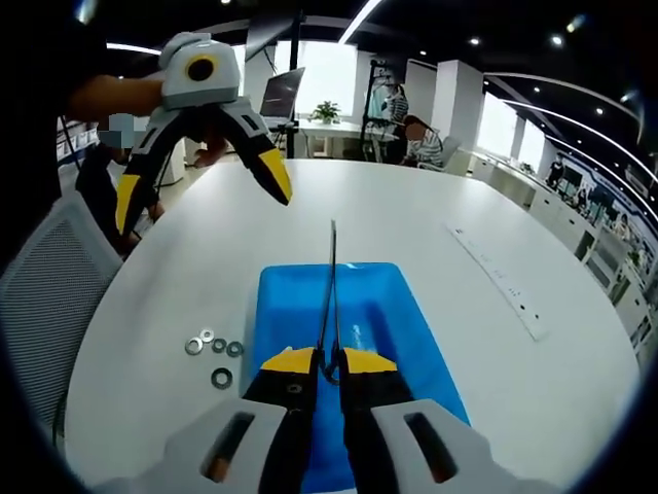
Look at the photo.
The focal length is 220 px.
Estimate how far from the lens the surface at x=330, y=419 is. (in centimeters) 12.4 centimeters, roughly.
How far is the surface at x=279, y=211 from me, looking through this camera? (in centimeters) That's 37.6 centimeters.
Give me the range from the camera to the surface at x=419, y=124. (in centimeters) 170.3 centimeters from the camera.
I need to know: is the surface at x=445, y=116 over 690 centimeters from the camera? no
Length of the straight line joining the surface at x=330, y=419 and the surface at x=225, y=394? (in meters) About 0.083 meters, straight-line.
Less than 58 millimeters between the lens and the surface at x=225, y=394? no
